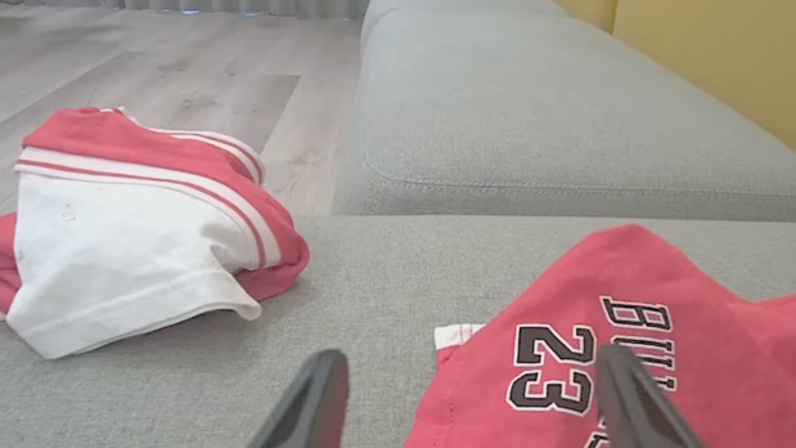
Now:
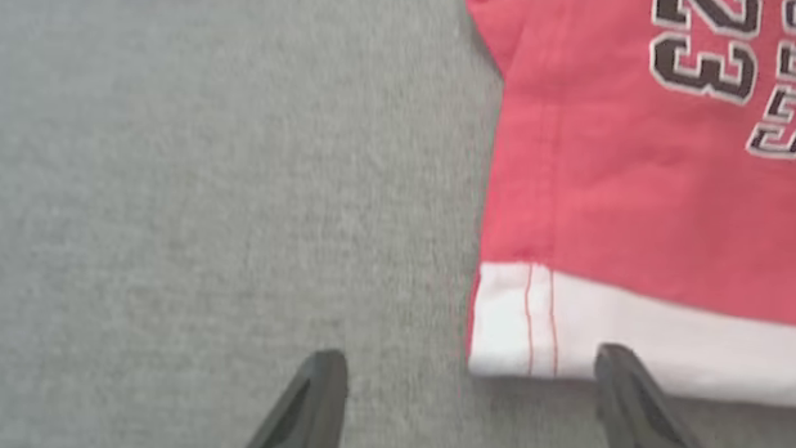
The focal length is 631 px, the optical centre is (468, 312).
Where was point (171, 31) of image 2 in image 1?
[214, 418]
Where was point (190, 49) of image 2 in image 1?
[229, 434]
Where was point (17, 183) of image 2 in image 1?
out of view
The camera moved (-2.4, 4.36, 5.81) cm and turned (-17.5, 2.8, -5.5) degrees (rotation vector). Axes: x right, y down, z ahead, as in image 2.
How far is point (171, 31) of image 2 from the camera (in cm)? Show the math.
In image 1: (214, 418)
Lens distortion: small
Corrected for the turn = (214, 418) rotated by (17.5, -2.8, 5.5) degrees = (177, 197)
Shift in y = 197 - 31 = 166 px
Pixels from centre = 197 - 312 = -115 px
Depth = (focal length × move down - pixels from centre × move ahead) / shift = (631 × 4.36 - (-115) × 5.81) / 166 = (2751.16 - (-668.15)) / 166 = 3419.31 / 166 = 20.6 cm
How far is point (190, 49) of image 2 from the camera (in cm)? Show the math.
In image 1: (229, 434)
Lens distortion: small
Corrected for the turn = (229, 434) rotated by (17.5, -2.8, 5.5) degrees = (193, 215)
Shift in y = 215 - 49 = 166 px
Pixels from centre = 215 - 312 = -97 px
Depth = (focal length × move down - pixels from centre × move ahead) / shift = (631 × 4.36 - (-97) × 5.81) / 166 = (2751.16 - (-563.57)) / 166 = 3314.73 / 166 = 20.0 cm
